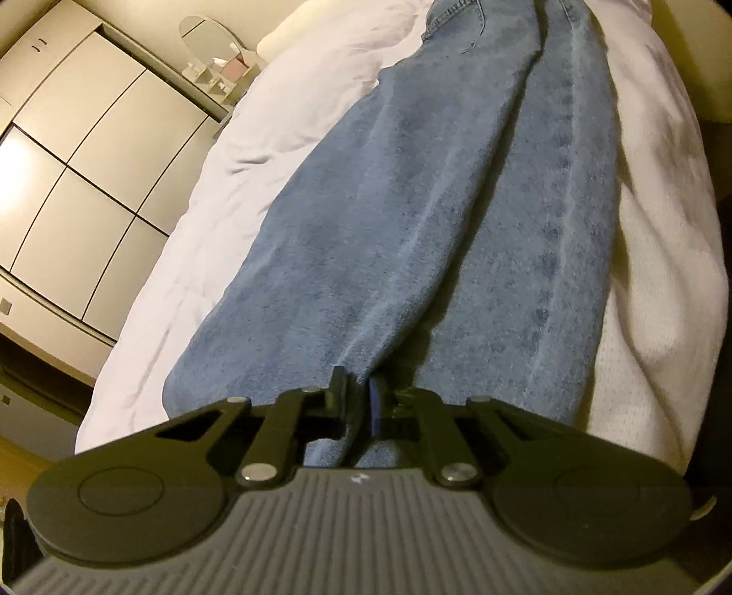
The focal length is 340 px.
Prompt: Say the depth of the spot at pixel (x=272, y=149).
Response: Maybe 60.7 centimetres.

Prompt: What's the camera's distance to the white rumpled duvet @ (x=256, y=151)?
Response: 66.2 centimetres, roughly.

Prompt: Check the photo: how much farther is the spot at pixel (x=69, y=340) than the spot at pixel (x=535, y=94)?
Response: The gap is 133.3 centimetres.

Prompt: How far from the camera would you say the spot at pixel (x=346, y=18) is?
Response: About 60.6 centimetres from the camera.

Prompt: Q: distance between the white rumpled duvet @ (x=256, y=151) and the spot at pixel (x=157, y=66)?
Response: Approximately 188.9 centimetres.

Prompt: For this image, determine the depth of the spot at pixel (x=554, y=535).
Response: It's 3.8 centimetres away.

Prompt: Where along the depth axis is the spot at pixel (x=157, y=66), counting from the camera?
Response: About 158.4 centimetres.

Prompt: Find the distance between the spot at pixel (x=255, y=197) and the camera.
Response: Depth: 50.7 centimetres.

